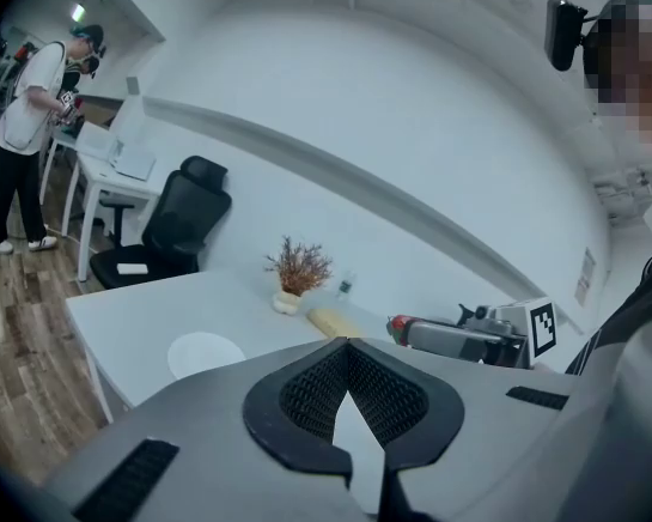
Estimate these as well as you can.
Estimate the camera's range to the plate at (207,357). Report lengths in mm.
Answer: 301
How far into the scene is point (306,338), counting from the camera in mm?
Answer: 552
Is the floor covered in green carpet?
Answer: No, it looks like wood.
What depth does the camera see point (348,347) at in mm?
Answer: 101
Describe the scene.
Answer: A white-walled room with a wood-look floor is seen past a gripper with dark textured jaws. A white table holds a round white item, a dried plant in a small pale vase and a yellowish object, with another gripper-like device bearing a black-and-white square marker to the right. A black office chair and people standing by another table are at the left, and part of another person is at the right edge.
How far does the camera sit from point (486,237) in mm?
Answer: 849
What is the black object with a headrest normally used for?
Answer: Sitting on
